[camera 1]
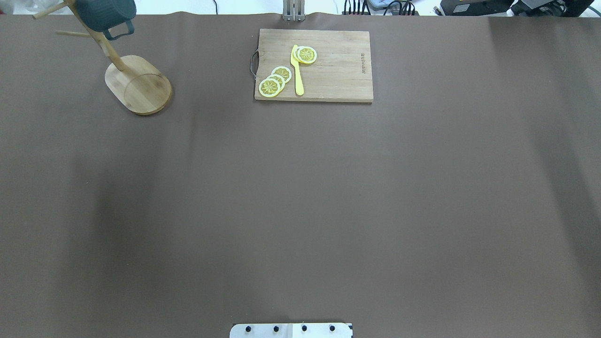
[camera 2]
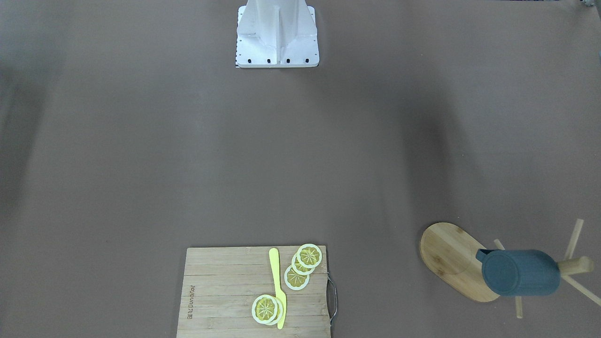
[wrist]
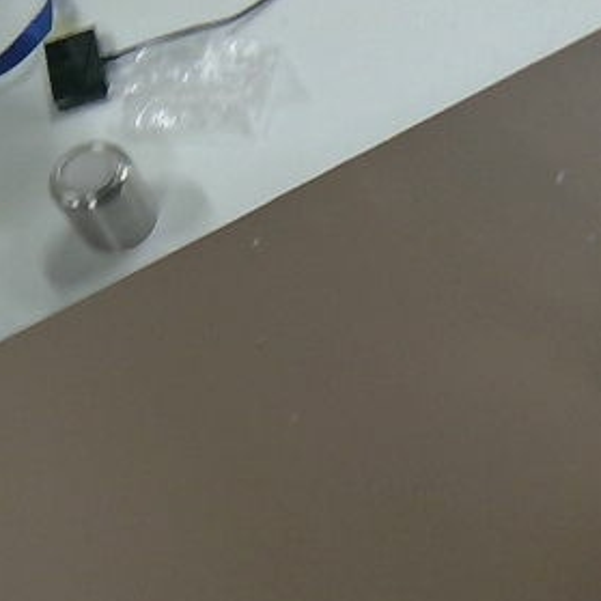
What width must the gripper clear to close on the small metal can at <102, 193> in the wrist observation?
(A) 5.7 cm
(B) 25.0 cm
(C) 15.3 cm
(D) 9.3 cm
A
